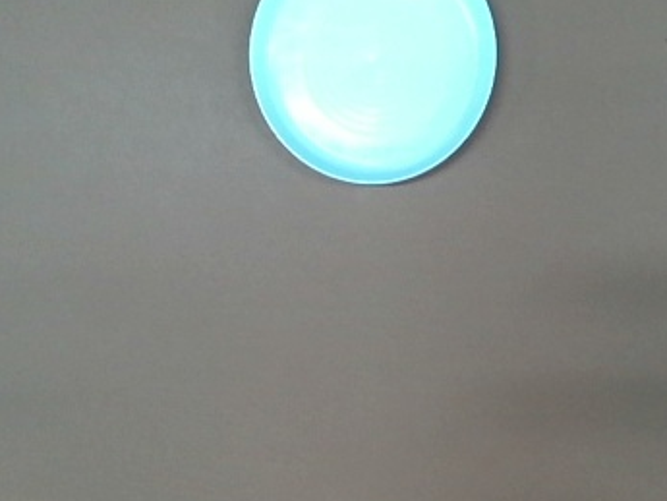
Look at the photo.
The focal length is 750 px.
<question>How far does the camera sit from point column 318, row 260?
A: 61.5 cm B: 86.9 cm</question>
<answer>A: 61.5 cm</answer>
<question>Measure the straight-line distance from point column 318, row 260 to the light blue plate at column 374, row 53.
A: 16.5 cm B: 6.1 cm C: 10.0 cm D: 3.7 cm</question>
<answer>A: 16.5 cm</answer>
<question>In this picture, how far from the camera is the light blue plate at column 374, row 53?
A: 58.7 cm B: 100.9 cm C: 173.3 cm</question>
<answer>A: 58.7 cm</answer>
